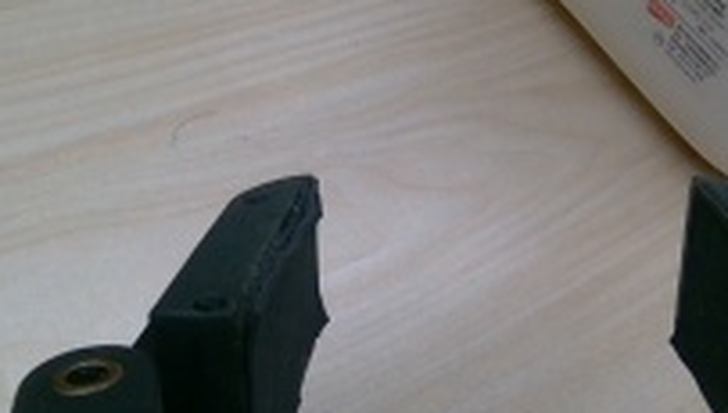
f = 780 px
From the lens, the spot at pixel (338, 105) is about 213 mm away.
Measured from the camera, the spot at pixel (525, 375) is 171 mm away.
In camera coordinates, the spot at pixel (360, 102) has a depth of 215 mm.
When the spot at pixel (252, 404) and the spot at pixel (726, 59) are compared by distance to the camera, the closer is the spot at pixel (252, 404).
